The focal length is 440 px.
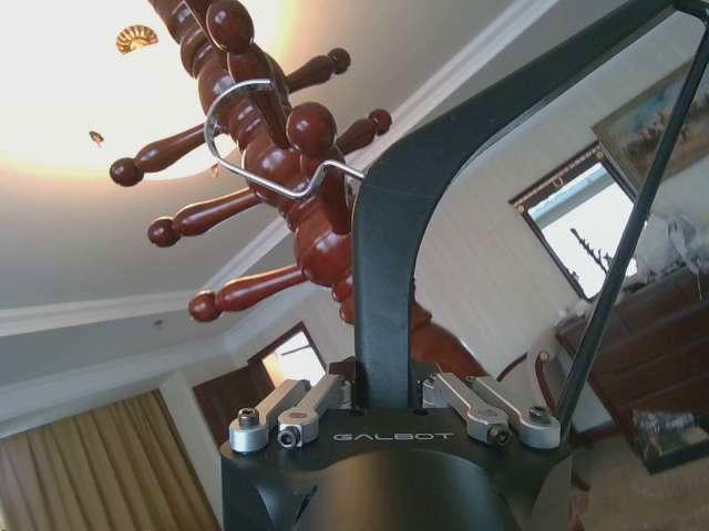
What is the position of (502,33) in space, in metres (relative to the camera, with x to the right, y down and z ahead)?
(0.849, -1.384, 2.525)

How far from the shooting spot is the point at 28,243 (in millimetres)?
2137

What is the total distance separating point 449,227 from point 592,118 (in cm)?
131.7

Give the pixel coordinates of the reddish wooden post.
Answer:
[289, 166]

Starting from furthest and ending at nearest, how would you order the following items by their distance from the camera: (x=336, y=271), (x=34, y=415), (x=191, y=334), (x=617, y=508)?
(x=191, y=334) > (x=34, y=415) > (x=617, y=508) > (x=336, y=271)

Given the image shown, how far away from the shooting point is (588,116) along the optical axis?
10.480 feet

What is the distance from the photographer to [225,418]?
4.187 meters

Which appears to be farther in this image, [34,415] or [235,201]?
[34,415]

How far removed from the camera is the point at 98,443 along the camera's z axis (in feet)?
12.659

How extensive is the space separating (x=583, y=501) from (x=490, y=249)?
6.109ft

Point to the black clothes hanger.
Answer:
(393, 245)

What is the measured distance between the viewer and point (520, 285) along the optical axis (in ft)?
11.390

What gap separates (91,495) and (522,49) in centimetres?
469.9

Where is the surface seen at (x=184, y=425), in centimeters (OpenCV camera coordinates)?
(-167.4, 150.4, 422.7)

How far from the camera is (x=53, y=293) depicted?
2635 mm

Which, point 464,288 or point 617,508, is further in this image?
point 464,288

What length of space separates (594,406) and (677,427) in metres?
0.715

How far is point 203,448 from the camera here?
4.120m

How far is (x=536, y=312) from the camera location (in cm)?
341.9
